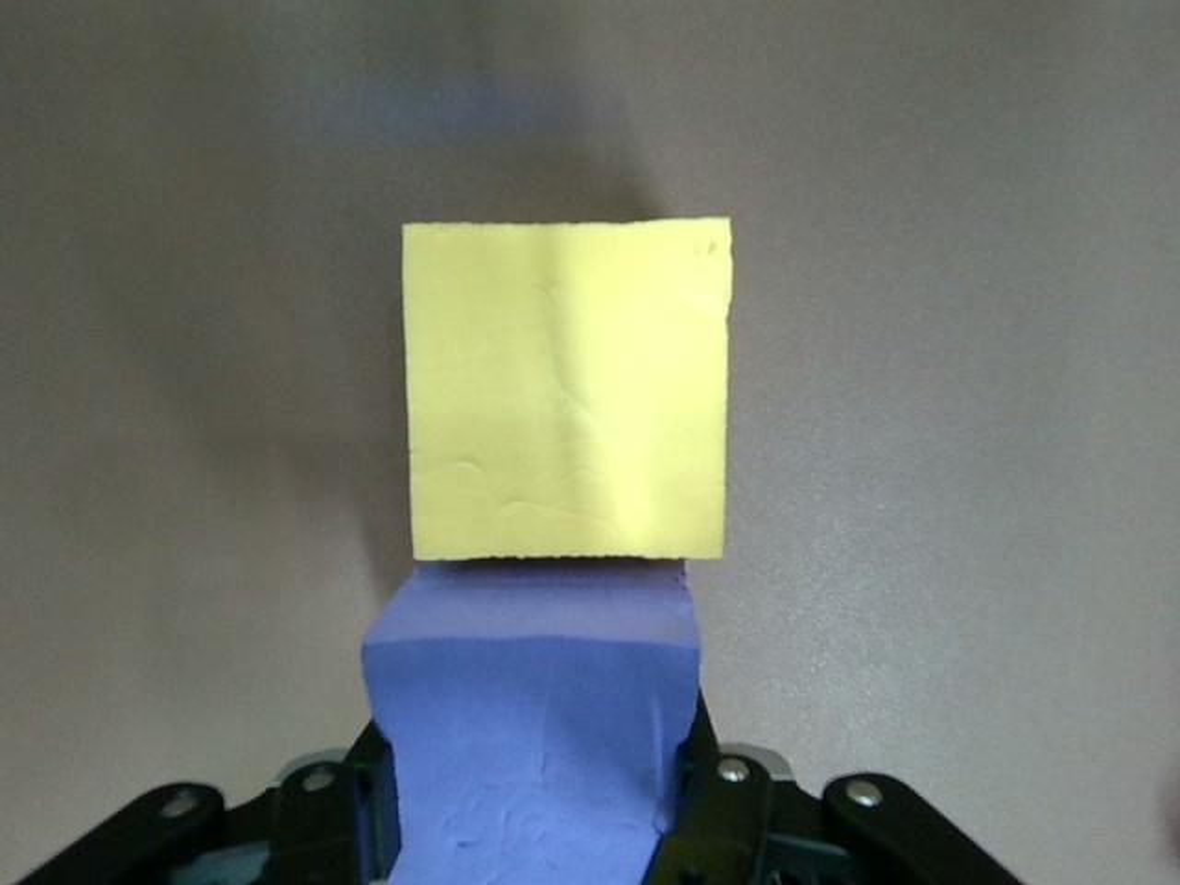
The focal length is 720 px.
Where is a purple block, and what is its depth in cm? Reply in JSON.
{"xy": [535, 683], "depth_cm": 12.5}
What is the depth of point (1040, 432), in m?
0.19
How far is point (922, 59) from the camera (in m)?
0.17
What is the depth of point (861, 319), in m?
0.19
